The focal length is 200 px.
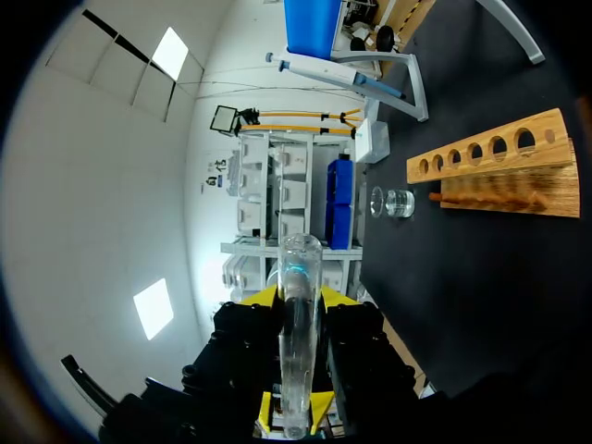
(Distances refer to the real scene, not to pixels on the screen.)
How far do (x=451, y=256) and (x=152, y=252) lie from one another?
95.91 inches

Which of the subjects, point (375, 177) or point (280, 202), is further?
point (280, 202)

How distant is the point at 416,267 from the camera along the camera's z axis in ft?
1.104

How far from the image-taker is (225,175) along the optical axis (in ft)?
7.638

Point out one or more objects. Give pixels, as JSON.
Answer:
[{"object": "beaker", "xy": [400, 203]}, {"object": "tube", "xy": [298, 325]}, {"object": "rack", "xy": [499, 162]}]

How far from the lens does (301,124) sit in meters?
2.178

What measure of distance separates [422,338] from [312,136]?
5.838 ft

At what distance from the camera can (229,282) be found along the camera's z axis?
1923 millimetres

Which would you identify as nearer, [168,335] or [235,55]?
[168,335]

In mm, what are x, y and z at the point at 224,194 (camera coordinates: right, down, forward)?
(-965, -272, 2354)

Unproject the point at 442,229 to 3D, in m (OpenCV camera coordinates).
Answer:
(0.239, 0.023, 0.263)

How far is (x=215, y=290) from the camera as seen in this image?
2.498 m

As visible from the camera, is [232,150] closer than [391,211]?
No

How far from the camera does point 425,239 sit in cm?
31.3

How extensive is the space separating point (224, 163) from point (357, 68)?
2.227 m

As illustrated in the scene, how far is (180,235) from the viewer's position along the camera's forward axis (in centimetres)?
233.3

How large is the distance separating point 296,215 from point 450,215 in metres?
1.607

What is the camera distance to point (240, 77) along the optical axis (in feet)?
7.149
